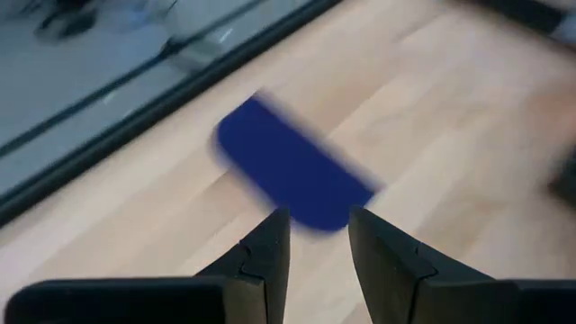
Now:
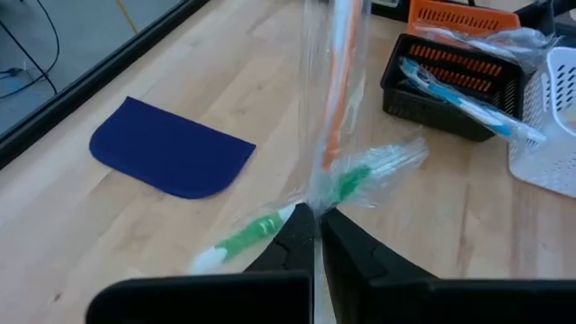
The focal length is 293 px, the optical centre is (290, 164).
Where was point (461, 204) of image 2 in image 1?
out of view
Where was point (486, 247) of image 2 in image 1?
out of view
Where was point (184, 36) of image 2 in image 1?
[328, 28]
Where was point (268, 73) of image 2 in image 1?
[413, 98]
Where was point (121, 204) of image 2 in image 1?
[236, 208]
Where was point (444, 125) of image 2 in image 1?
out of view
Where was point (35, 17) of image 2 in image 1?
out of view
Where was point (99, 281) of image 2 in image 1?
hidden
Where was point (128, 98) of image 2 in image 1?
[260, 89]
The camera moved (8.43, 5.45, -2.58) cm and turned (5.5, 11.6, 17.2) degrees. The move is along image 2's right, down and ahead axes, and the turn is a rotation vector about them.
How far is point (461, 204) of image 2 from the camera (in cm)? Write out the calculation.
Match in image 1: out of view, so can't triangulate
Depth by eye ≈ 31.3 cm
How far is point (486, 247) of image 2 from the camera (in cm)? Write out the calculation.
Match in image 1: out of view, so can't triangulate
Depth by eye ≈ 28.7 cm
